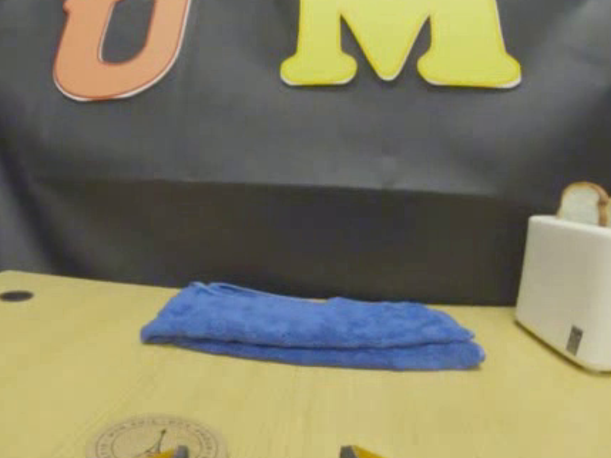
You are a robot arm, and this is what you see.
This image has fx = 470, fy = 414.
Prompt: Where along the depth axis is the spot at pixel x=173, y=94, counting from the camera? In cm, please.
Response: Close to 66.5 cm.

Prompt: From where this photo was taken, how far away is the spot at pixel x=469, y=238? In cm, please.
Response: It's 59.6 cm away.

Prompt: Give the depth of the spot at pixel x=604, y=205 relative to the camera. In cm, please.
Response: The spot at pixel x=604, y=205 sits about 44.5 cm away.

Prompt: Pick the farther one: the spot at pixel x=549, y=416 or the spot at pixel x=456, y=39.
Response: The spot at pixel x=456, y=39 is deeper.

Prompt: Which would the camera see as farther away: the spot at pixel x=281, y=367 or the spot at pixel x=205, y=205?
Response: The spot at pixel x=205, y=205 sits farther back.

